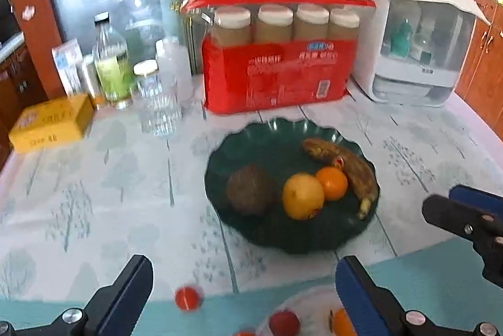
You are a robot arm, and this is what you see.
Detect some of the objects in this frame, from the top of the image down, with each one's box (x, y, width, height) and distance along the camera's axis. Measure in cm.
green labeled bottle: [93, 12, 41, 97]; 46.8 cm
clear glass jar: [131, 59, 50, 77]; 43.5 cm
yellow box: [9, 95, 85, 58]; 44.6 cm
dark green scalloped plate: [204, 118, 174, 137]; 43.7 cm
small orange fruit: [315, 166, 33, 35]; 34.9 cm
small orange fruit: [282, 173, 43, 47]; 32.1 cm
red cherry tomato: [174, 286, 27, 25]; 27.2 cm

